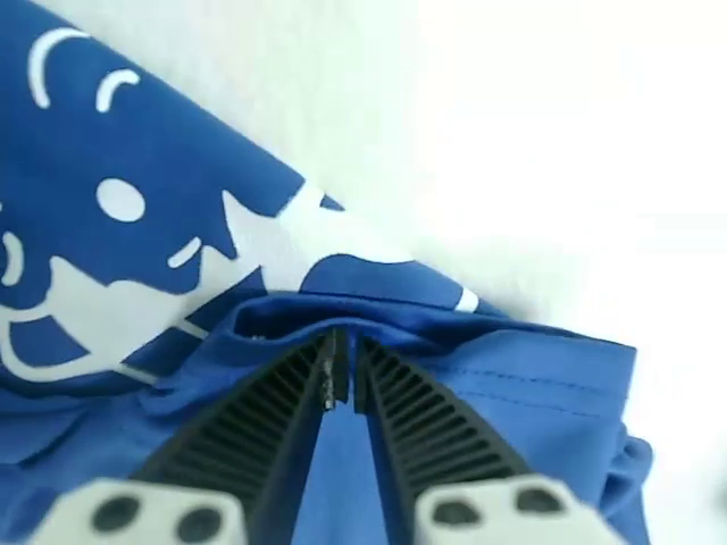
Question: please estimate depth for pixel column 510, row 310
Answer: 14.7 centimetres from the camera.

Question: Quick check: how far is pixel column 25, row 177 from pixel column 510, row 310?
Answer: Around 12.8 centimetres, point to point.

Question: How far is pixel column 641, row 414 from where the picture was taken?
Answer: Roughly 15.9 centimetres from the viewpoint.

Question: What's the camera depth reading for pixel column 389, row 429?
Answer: Roughly 9.5 centimetres from the viewpoint.

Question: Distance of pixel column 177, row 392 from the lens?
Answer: 13.2 centimetres or so.

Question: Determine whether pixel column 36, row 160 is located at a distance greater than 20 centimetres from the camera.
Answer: No

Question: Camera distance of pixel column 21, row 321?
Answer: Around 12.9 centimetres.

